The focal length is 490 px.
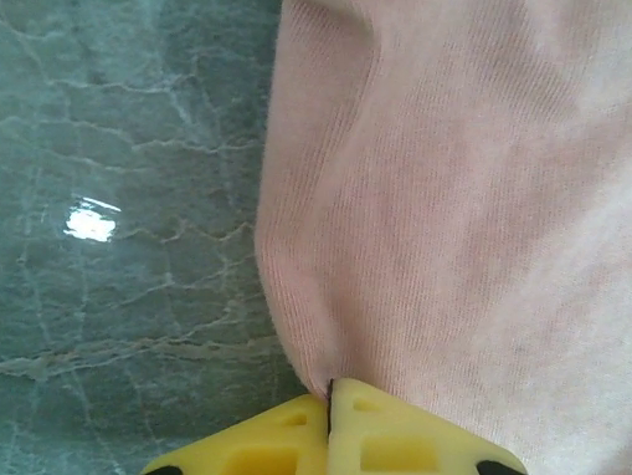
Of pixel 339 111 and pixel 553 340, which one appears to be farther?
pixel 553 340

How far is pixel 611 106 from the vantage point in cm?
8.3

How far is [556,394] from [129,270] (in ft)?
0.29

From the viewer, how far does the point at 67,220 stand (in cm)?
8.1

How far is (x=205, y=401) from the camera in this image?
0.10m

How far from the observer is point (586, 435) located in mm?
108

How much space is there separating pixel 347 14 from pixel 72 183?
51 millimetres

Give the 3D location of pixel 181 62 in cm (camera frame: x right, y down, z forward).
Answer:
(-2.1, -2.7, 7.5)

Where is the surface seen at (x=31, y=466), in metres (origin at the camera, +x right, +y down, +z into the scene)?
(-0.056, 0.045, 0.097)

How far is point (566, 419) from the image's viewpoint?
4.14 inches

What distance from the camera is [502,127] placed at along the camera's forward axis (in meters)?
0.08

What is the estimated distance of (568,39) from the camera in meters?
0.08

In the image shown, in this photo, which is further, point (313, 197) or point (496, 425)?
point (496, 425)

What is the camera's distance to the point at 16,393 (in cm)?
9.1

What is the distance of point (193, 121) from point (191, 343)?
4.1cm

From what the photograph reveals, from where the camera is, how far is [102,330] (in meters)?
0.09

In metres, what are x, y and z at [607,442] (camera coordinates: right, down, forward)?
(0.066, 0.046, 0.110)

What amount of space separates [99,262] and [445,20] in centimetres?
7.0

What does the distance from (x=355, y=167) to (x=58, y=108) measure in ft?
0.16

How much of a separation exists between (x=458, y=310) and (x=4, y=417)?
0.09 metres
